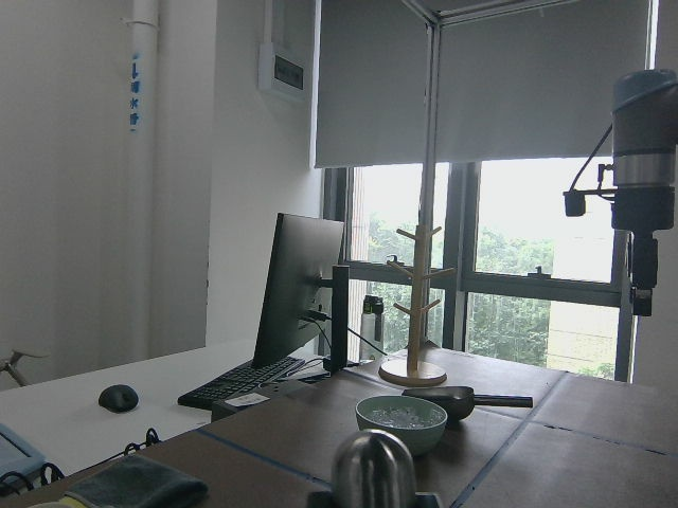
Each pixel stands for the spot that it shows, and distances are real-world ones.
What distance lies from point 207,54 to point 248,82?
0.244 metres

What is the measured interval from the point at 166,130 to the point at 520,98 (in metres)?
1.705

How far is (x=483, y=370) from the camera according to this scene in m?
1.180

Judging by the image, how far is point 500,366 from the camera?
4.001ft

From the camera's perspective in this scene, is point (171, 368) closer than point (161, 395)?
No

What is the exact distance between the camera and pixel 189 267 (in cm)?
238.6

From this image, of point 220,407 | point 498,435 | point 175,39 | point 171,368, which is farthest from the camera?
point 175,39

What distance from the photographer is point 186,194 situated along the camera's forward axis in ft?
7.764

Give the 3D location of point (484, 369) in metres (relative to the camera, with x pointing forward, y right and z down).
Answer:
(1.181, 0.347, 0.271)

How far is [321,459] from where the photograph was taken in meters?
0.682

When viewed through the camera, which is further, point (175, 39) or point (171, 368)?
point (175, 39)

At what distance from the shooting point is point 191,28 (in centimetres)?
229.4

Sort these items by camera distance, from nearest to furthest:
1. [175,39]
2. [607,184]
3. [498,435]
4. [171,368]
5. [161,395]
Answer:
[607,184] → [498,435] → [161,395] → [171,368] → [175,39]

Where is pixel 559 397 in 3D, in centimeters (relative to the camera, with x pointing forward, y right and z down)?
(100.1, 44.8, 28.6)

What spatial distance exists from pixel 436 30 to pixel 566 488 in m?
1.178

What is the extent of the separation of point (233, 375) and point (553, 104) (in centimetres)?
187.5

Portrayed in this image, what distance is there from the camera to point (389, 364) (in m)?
1.151

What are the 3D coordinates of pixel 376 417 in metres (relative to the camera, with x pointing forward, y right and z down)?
(0.754, 0.057, 0.246)

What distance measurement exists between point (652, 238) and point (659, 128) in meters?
0.146

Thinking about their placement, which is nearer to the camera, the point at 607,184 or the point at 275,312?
the point at 607,184

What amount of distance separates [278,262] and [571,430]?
23.61 inches

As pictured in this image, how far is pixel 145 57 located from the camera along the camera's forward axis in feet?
7.701

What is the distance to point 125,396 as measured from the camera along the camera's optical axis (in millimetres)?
1086
